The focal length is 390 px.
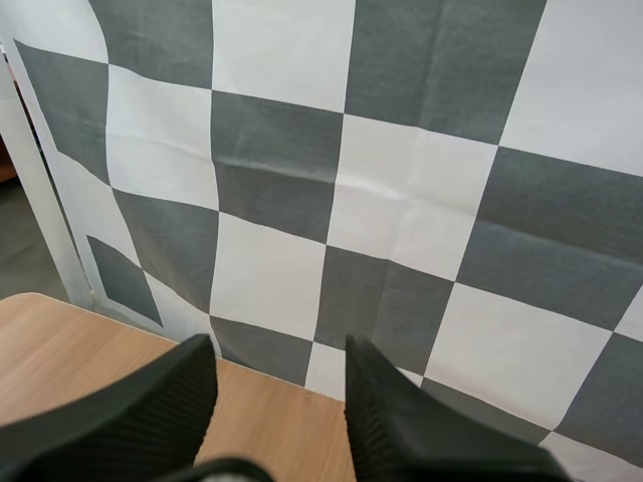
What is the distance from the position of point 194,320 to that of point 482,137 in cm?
49.4

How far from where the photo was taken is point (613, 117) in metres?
0.308

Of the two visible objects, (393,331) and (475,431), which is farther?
(393,331)

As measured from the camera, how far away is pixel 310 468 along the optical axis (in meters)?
0.484

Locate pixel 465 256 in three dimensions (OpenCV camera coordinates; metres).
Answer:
(0.152, 0.012, 0.417)

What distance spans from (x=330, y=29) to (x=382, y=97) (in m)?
0.081

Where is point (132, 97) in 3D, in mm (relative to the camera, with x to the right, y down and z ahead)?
(-236, -182, 476)

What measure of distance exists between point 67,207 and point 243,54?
1.529 ft

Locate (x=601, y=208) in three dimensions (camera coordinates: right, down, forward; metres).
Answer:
(0.243, -0.032, 0.338)

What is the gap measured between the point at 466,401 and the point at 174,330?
484 millimetres

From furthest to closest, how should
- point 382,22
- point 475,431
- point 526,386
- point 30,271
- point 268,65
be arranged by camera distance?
1. point 30,271
2. point 526,386
3. point 268,65
4. point 382,22
5. point 475,431

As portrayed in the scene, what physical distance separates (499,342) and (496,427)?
13.6 centimetres

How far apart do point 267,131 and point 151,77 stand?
0.156 metres

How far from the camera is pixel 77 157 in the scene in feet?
1.853

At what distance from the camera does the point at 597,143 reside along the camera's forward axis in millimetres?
319

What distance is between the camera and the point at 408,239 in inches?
17.24

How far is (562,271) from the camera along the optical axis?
38.0 centimetres

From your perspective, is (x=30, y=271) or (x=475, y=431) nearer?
(x=475, y=431)

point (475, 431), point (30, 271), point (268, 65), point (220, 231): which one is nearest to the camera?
point (475, 431)

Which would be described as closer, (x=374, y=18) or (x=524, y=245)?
(x=374, y=18)

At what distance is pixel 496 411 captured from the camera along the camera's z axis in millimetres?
483

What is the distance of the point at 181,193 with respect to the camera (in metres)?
0.518

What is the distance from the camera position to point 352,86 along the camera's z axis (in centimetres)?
38.6
